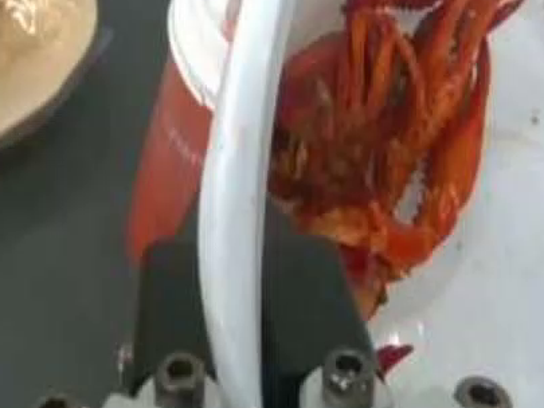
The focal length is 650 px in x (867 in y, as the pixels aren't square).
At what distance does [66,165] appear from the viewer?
0.48m

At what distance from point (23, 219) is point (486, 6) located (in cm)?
35.6

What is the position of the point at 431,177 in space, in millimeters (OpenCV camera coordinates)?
(43, -5, 186)

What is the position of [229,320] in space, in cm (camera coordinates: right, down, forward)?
(-0.7, 1.3, 9.9)

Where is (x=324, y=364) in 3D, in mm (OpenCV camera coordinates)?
(7, 17, 96)

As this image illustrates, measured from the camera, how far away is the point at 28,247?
44.5 cm

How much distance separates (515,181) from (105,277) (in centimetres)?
32.1

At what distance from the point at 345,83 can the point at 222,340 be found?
9.1 centimetres

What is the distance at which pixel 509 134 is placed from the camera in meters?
0.21

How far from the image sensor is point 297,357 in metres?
0.10

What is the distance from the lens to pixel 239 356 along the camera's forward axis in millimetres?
98

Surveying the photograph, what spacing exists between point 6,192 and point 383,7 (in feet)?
1.16

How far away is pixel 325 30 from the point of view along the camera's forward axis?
0.18 metres

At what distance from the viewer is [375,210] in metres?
0.18

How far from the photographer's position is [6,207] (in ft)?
1.47

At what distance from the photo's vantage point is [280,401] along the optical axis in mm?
99
